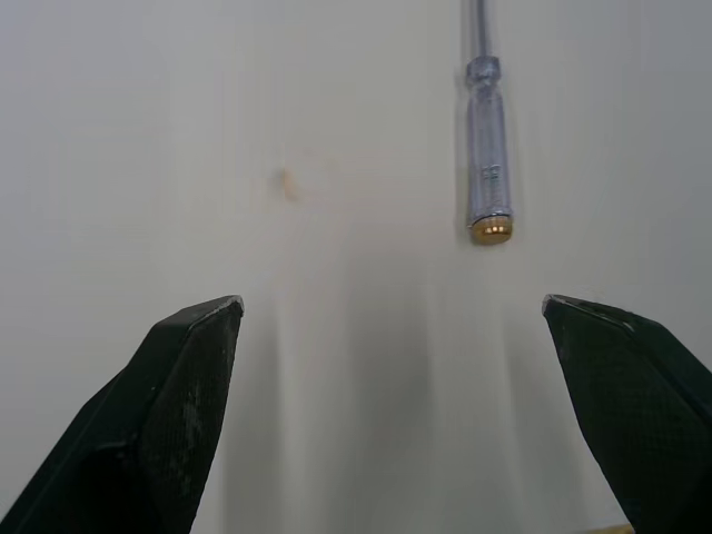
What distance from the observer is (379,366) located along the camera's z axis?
0.140 meters

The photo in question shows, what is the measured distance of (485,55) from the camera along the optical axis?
0.170m

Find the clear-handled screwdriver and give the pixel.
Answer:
(488,156)

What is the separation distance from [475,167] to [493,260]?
1.38 inches

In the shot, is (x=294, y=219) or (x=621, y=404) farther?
(x=294, y=219)

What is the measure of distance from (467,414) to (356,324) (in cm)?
4.5

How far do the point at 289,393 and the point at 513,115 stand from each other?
0.422ft

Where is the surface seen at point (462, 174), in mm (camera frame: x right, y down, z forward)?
(37, -33, 159)

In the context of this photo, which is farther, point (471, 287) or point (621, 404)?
point (471, 287)

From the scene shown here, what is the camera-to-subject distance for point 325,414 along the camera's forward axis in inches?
5.36

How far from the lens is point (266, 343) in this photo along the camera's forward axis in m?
0.140

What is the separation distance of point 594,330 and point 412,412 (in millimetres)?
71

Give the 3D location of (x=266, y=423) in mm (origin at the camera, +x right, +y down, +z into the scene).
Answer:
(-28, 48, 135)

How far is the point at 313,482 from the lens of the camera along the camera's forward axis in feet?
0.431

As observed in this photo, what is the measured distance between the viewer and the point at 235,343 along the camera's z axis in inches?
3.87

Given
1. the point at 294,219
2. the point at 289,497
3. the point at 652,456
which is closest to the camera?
the point at 652,456

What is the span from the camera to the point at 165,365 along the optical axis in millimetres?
65

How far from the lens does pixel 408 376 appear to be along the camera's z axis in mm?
140
